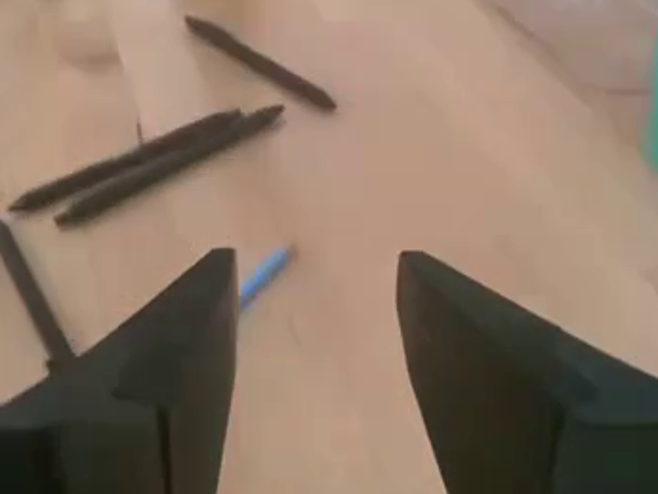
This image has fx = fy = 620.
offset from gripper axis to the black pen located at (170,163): Left 7.0 cm, then down 6.0 cm.
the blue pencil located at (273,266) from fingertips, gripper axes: Left 1.0 cm, then down 9.0 cm, then forward 17.5 cm.
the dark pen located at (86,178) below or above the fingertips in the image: Above.
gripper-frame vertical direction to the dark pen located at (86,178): Down.
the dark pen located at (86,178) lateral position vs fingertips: Left 11.9 cm.
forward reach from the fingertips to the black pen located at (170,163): 24.4 cm.
